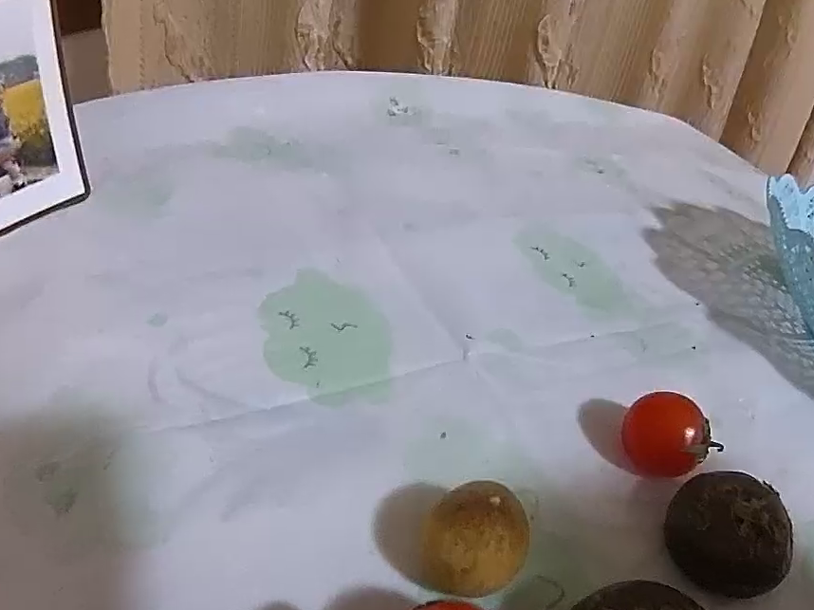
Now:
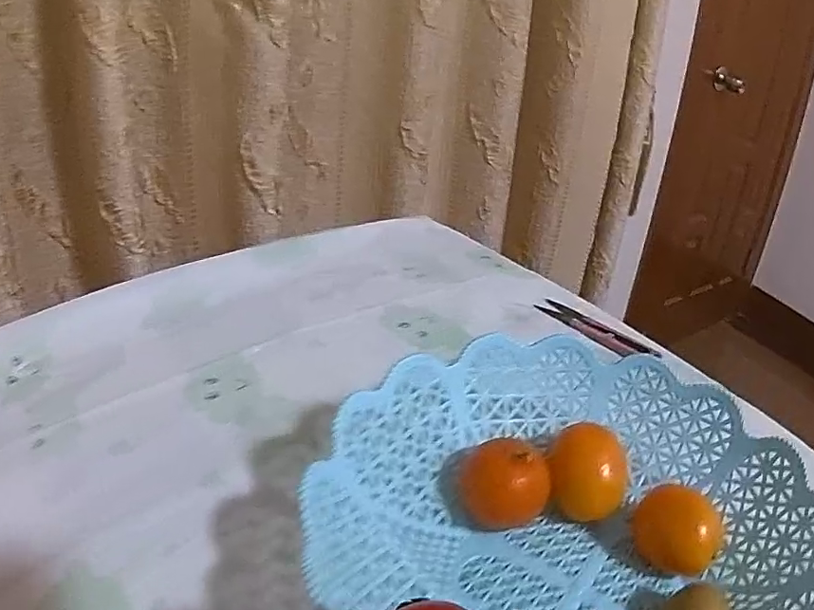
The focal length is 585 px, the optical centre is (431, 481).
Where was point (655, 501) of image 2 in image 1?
out of view
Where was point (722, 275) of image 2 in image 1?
out of view
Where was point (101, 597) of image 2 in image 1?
[569, 248]
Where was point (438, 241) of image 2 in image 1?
[708, 144]
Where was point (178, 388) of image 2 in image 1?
[565, 158]
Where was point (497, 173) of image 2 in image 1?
[715, 117]
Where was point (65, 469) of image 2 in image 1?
[490, 172]
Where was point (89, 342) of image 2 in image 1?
[462, 110]
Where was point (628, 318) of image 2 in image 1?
hidden
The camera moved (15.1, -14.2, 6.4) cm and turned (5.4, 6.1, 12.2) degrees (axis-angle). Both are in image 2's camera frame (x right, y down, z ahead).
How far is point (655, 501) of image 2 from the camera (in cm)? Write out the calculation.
Same point in image 1: out of view, so can't triangulate
Estimated depth ~ 23.1 cm
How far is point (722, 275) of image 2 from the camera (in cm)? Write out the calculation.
Same point in image 1: out of view, so can't triangulate
Estimated depth ~ 184.6 cm
